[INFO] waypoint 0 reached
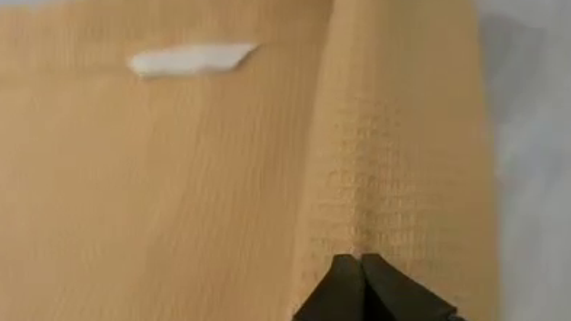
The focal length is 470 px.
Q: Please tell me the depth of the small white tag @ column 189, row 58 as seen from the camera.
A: Estimated at 0.220 meters.
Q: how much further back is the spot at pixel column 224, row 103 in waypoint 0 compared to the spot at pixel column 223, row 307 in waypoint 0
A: It's 0.045 meters farther away.
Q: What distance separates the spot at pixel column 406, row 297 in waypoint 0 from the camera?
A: Somewhere near 0.078 meters.
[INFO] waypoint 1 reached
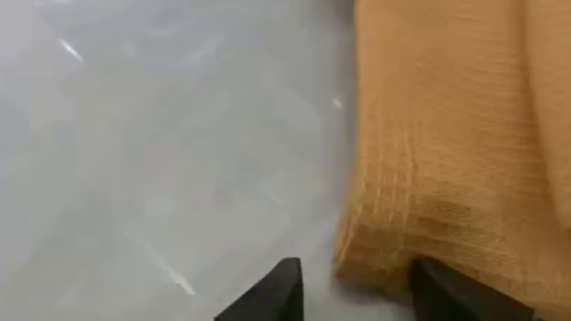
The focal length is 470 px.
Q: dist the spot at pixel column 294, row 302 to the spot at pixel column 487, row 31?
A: ~0.101 meters
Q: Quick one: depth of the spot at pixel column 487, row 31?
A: Somewhere near 0.137 meters.
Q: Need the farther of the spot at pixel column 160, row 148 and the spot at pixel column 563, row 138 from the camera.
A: The spot at pixel column 160, row 148.
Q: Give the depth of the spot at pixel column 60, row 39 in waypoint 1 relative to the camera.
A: I'd say 0.153 meters.
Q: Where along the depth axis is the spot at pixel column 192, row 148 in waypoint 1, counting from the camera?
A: Around 0.131 meters.
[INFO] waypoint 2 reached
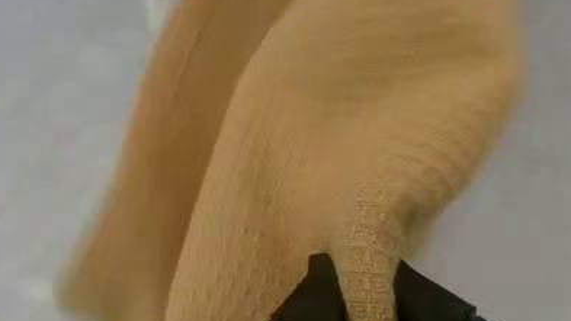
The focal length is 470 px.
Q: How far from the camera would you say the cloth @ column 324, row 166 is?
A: It's roughly 0.116 meters from the lens.
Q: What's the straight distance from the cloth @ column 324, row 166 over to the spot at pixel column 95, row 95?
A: About 0.096 meters apart.
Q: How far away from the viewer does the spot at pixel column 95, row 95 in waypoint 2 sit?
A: I'd estimate 0.170 meters.
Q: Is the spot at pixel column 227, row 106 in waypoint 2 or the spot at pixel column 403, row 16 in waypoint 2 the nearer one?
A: That would be the spot at pixel column 403, row 16 in waypoint 2.
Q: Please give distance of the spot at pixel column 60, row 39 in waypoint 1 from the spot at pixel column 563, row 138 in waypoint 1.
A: 0.146 meters or so.
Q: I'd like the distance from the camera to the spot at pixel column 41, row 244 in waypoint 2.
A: Somewhere near 0.149 meters.
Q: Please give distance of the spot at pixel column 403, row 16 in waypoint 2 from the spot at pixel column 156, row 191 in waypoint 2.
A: Straight line: 0.088 meters.
